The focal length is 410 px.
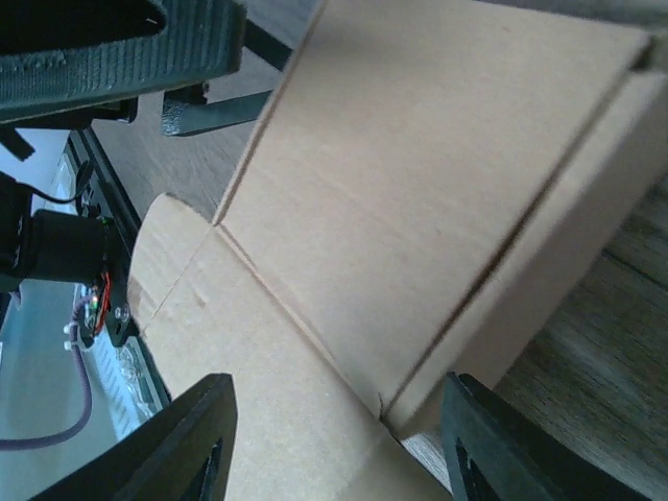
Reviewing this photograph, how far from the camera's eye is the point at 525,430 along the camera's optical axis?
6.6cm

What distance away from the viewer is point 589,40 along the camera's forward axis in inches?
3.49

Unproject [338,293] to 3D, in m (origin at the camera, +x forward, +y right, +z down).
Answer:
(0.122, 0.002, 0.013)

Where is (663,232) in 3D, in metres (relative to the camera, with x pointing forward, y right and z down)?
(0.119, 0.098, -0.005)

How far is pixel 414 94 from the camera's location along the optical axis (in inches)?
4.58

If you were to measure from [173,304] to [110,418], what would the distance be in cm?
24.4

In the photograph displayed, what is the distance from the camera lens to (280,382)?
0.422ft

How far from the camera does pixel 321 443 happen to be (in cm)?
11.5

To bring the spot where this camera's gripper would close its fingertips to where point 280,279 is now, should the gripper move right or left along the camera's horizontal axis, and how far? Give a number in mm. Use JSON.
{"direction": "left", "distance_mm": 19}

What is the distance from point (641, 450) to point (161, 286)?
0.185m

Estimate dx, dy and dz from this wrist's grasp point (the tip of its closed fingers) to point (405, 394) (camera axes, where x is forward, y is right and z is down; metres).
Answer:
(0.008, 0.017, 0.002)

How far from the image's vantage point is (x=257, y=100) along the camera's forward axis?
0.568ft

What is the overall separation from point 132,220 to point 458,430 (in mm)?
373

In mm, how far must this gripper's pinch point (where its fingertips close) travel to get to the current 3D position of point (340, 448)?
25

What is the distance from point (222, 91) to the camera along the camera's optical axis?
0.306 m

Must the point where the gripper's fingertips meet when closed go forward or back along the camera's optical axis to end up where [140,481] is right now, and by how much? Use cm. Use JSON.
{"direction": "back", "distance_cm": 3.8}

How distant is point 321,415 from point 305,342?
0.022 metres

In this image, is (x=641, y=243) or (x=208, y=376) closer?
(x=208, y=376)

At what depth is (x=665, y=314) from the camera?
4.57 inches

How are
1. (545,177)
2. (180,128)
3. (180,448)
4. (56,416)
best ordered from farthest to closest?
(56,416), (180,128), (545,177), (180,448)

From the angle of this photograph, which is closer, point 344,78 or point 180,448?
point 180,448

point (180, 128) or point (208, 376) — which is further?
point (180, 128)

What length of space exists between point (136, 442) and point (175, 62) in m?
0.076

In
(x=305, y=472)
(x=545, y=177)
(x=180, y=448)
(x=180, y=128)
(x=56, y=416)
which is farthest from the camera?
(x=56, y=416)

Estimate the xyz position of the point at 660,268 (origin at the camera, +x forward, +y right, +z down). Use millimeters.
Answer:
(118, 96, 5)

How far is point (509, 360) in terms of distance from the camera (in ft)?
0.435

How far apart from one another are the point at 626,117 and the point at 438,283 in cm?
5.3
